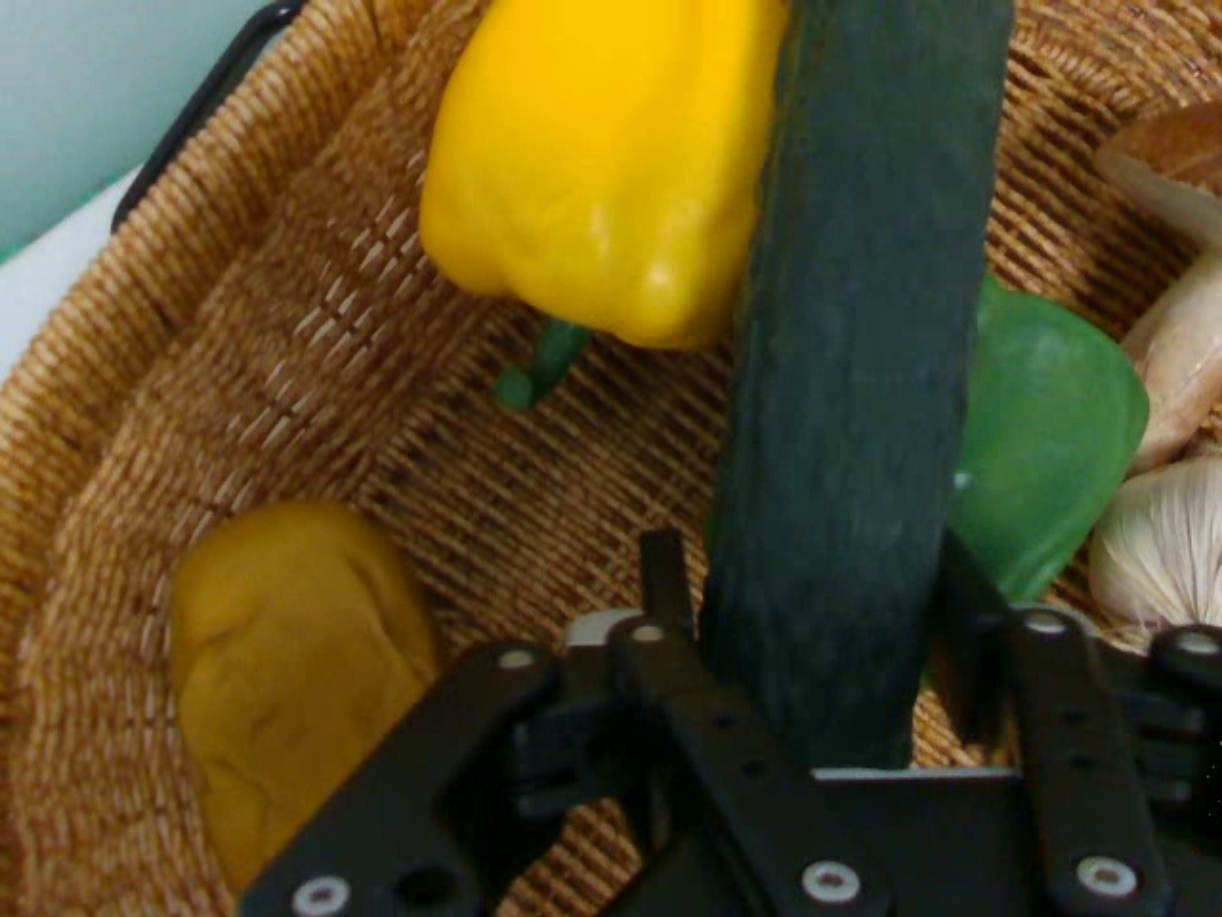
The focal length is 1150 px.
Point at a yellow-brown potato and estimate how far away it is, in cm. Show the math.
Location: (302, 639)
Opposite edges: (189, 751), (384, 536)
Size in the image = √((384 − 189)² + (751 − 536)²) = 290 px
True size ≈ 5.1 cm
Depth = focal length × true size ÷ size in the image = 1150 × 5.1 ÷ 290 = 20.2 cm
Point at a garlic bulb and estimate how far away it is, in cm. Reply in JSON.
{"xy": [1156, 549], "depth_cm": 23.6}
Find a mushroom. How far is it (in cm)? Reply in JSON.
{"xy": [1165, 161], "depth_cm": 23.0}
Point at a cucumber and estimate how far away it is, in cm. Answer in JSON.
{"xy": [867, 247], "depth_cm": 16.7}
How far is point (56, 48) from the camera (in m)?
0.295
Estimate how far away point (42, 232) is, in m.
0.297
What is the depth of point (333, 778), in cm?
20.2
